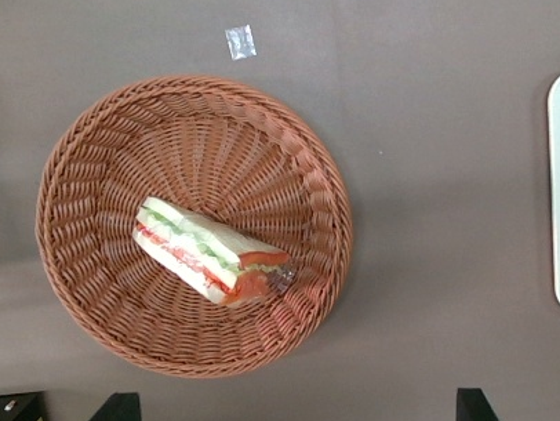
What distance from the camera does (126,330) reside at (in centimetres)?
55.5

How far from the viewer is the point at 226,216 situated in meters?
0.55

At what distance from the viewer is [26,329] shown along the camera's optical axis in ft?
1.99

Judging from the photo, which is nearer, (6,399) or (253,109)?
(253,109)

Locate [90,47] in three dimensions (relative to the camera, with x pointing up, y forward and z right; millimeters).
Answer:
(160, 543, -185)

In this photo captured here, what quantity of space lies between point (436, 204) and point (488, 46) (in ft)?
0.55

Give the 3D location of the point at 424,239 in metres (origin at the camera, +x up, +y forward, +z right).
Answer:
(-0.031, 0.554, 0.153)

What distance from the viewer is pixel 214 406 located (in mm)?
608

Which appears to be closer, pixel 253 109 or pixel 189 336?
pixel 253 109

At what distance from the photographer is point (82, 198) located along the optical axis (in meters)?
0.55

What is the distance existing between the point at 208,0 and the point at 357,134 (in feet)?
0.64

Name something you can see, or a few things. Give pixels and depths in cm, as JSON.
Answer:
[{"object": "sandwich", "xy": [208, 251], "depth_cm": 47.0}]

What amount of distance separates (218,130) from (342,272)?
185mm

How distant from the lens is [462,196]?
54.2 cm

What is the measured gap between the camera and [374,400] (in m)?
0.59

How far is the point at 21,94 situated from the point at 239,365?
13.58 inches

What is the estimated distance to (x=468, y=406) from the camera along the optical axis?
13.1 cm
